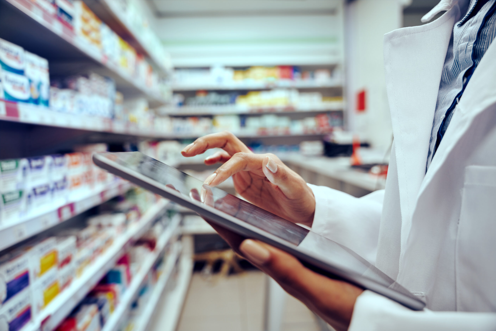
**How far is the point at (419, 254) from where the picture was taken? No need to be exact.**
0.26m

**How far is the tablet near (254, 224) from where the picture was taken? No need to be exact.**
0.22m

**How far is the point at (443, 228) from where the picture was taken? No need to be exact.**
0.26m

